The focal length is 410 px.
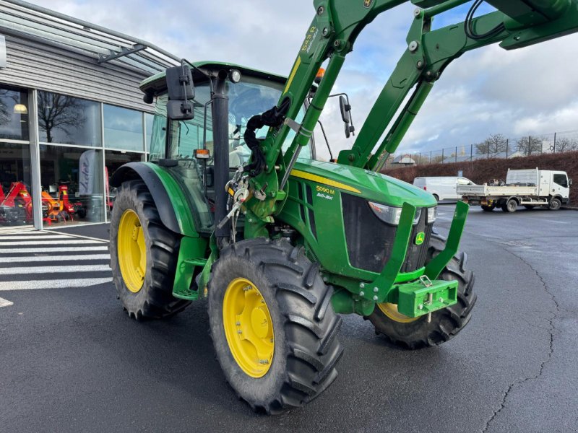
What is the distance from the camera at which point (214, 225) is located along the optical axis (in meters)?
3.51

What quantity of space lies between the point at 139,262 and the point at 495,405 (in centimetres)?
373

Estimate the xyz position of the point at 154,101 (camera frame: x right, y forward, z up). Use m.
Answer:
(-1.58, 4.86, 1.35)

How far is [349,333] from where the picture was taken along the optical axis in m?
4.20

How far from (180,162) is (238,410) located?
8.33 feet

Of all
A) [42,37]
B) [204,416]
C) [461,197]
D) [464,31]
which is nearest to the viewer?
[204,416]

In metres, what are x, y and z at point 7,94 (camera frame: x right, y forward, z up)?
(-7.13, 10.48, 3.10)

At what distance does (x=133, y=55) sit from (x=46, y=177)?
4113 millimetres

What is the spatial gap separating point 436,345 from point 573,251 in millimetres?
7793

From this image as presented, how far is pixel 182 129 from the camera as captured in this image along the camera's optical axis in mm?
4320

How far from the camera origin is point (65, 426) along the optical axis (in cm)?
261

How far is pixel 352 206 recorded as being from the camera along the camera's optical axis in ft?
9.66

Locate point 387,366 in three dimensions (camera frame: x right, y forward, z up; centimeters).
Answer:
(83, 348, -126)

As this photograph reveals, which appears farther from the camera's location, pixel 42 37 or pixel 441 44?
pixel 42 37

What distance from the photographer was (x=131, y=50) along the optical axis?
10492 mm

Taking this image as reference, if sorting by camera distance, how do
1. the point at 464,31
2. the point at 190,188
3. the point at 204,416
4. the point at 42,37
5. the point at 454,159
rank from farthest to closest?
the point at 454,159
the point at 42,37
the point at 190,188
the point at 464,31
the point at 204,416

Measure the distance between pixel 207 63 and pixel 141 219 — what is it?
63.6 inches

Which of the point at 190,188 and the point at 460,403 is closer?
the point at 460,403

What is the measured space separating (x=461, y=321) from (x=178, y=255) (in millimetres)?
2592

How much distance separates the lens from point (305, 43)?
9.64 ft

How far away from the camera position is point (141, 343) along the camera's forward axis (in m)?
3.85

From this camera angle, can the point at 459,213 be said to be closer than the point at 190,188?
Yes

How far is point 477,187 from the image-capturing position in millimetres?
20078
